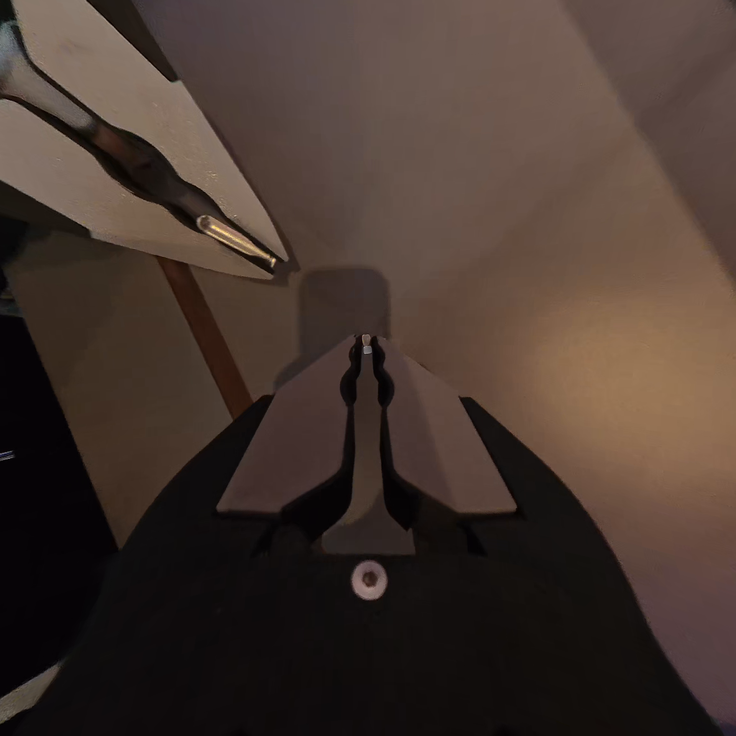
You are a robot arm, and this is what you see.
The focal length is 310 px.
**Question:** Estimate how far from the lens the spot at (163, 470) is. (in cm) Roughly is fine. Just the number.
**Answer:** 22

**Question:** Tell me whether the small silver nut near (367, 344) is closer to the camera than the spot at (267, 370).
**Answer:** yes

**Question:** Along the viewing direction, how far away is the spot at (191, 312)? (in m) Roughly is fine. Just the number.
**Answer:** 0.20

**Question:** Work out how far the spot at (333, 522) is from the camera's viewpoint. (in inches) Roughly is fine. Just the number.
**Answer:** 3

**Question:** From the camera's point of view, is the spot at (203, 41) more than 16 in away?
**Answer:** no

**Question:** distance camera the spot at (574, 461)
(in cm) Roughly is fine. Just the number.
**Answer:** 14

